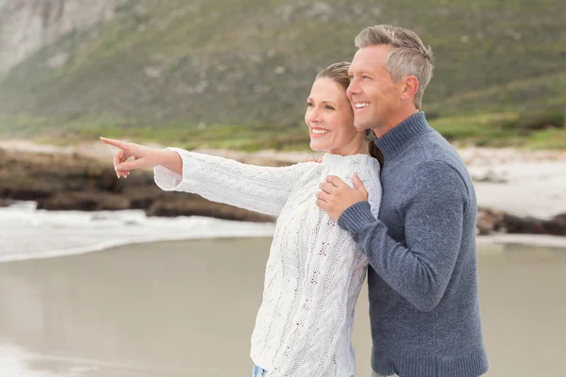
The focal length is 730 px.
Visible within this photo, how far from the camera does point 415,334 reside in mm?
1209

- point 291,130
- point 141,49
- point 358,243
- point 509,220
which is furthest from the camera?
point 141,49

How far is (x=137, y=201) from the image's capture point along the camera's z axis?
853cm

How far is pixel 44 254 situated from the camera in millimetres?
5902

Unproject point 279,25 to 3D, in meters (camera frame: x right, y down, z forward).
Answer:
(-0.05, -2.41, 10.85)

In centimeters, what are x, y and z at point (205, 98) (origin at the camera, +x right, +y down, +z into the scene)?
(-113, -130, 1062)

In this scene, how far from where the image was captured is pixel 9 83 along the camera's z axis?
12414mm

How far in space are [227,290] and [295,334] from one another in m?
3.29

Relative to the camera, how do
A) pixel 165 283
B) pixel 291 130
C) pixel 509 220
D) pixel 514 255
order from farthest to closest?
pixel 291 130 > pixel 509 220 > pixel 514 255 > pixel 165 283

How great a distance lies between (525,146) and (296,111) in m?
3.02

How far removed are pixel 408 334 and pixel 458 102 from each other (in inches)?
340

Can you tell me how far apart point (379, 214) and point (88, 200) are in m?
7.84

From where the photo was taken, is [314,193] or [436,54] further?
[436,54]

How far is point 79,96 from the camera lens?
11273 mm

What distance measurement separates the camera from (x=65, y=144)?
402 inches

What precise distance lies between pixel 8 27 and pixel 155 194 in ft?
20.0

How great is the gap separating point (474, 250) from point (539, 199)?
6631mm

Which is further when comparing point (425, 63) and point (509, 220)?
point (509, 220)

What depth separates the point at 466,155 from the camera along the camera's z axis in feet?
28.3

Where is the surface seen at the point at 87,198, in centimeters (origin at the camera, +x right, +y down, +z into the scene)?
(-232, 12, 870)

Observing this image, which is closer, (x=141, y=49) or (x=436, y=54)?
(x=436, y=54)

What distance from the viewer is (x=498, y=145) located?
8.56 m

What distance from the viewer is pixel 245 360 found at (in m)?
3.15
